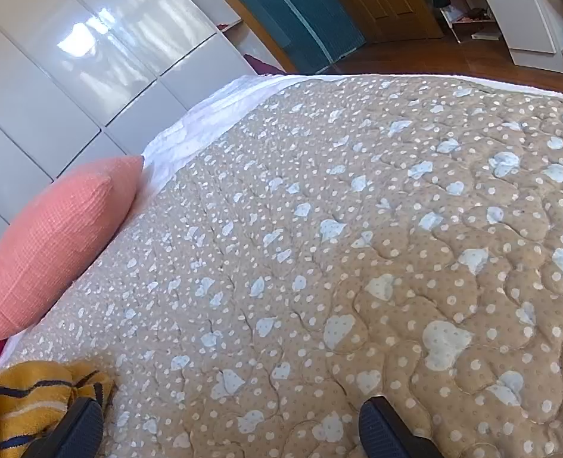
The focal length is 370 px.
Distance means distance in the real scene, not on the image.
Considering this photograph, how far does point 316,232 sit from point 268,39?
8.172 feet

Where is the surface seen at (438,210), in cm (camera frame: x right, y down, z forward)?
(8.8, -1.3, 19.6)

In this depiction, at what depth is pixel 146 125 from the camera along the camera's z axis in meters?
1.810

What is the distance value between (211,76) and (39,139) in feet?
3.178

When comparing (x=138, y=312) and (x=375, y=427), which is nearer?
(x=375, y=427)

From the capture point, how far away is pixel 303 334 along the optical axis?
0.192 m

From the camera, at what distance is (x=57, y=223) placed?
19.81 inches

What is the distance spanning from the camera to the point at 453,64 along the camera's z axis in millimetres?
1598

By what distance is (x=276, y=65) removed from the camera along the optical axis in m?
2.431

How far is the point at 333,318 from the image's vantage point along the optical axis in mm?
187

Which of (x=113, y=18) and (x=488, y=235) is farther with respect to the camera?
(x=113, y=18)

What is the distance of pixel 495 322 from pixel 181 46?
2.003 metres

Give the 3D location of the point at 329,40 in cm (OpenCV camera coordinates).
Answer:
(41.9, -150.1, 264.2)

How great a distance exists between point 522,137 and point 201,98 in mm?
1896

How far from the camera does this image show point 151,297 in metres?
0.349

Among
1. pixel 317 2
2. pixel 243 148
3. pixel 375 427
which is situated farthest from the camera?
pixel 317 2

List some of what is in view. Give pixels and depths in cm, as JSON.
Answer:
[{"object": "quilt", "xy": [416, 245], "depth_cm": 18.7}, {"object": "sweater", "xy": [23, 412], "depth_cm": 18.0}]

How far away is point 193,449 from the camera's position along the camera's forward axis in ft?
0.567
